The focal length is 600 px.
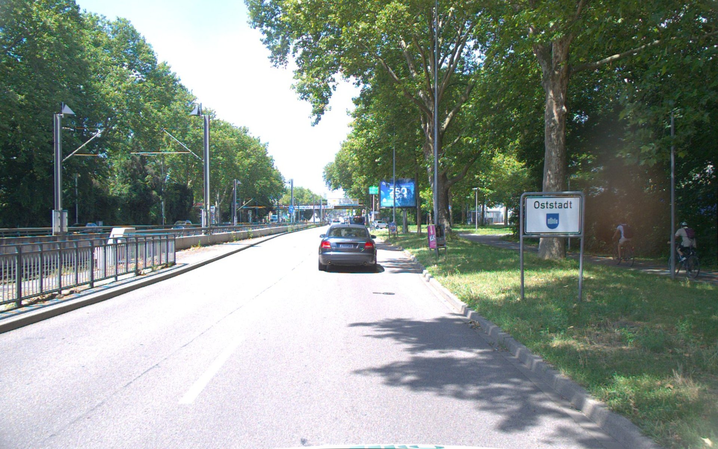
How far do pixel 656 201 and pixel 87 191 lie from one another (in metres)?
49.0

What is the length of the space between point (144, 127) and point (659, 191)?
51.0 m

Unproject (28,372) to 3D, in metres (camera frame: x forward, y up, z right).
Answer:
(6.13, -1.47, -3.42)

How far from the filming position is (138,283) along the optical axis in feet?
45.4

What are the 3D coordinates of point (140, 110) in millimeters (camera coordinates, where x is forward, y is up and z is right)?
(61182, 10676, -22798)

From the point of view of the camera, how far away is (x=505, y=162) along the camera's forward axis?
65.8m

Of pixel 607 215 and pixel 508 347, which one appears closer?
pixel 508 347

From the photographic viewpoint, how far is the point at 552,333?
7.54 m

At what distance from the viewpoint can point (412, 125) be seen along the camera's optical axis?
4680 centimetres

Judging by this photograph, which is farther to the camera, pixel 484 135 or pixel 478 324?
pixel 484 135

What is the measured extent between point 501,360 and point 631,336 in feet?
4.71

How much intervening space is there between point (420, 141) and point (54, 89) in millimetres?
29009

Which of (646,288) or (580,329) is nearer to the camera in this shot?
(580,329)

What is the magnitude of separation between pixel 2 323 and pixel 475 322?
6797mm

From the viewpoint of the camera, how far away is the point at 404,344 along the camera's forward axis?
25.5 ft

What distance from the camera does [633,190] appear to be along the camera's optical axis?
31.1 metres

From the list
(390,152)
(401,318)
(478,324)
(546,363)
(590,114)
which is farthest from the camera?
(390,152)

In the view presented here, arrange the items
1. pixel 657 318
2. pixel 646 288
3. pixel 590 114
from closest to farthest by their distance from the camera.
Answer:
pixel 657 318
pixel 646 288
pixel 590 114

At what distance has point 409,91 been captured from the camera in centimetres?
3569

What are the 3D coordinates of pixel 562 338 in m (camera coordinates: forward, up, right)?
(7.17, -1.33, 2.34)

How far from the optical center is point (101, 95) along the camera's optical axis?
5391 cm

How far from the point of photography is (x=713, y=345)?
629 cm

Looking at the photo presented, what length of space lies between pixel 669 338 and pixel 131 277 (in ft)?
41.2
